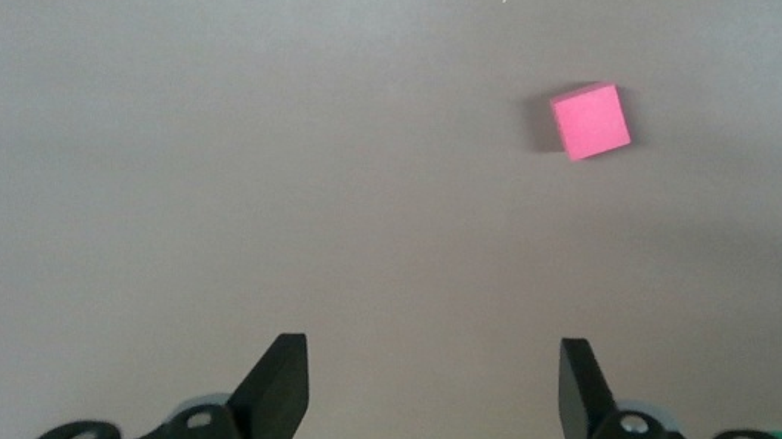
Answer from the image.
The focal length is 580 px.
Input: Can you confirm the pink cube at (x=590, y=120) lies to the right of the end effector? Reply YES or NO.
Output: YES
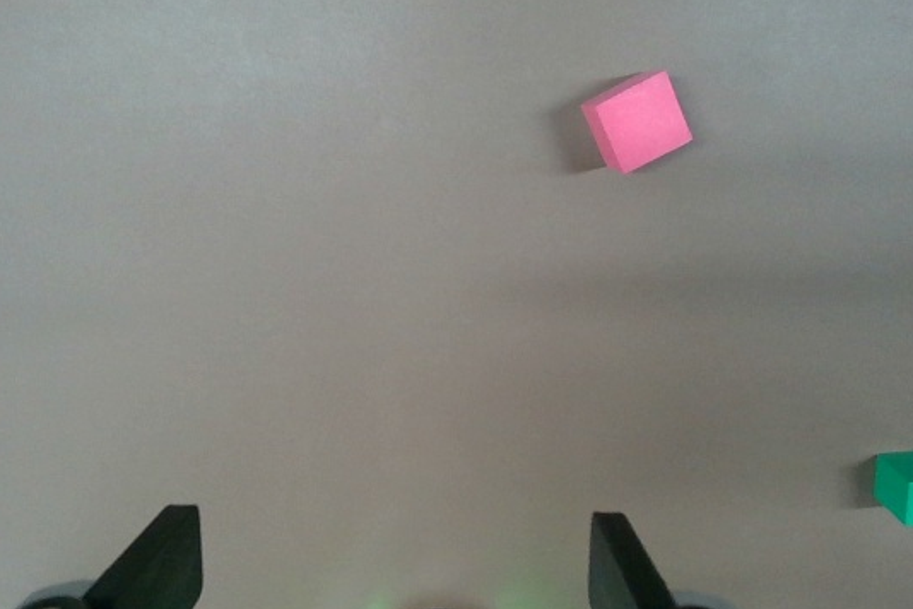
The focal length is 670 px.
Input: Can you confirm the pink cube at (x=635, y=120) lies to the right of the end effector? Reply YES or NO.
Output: YES
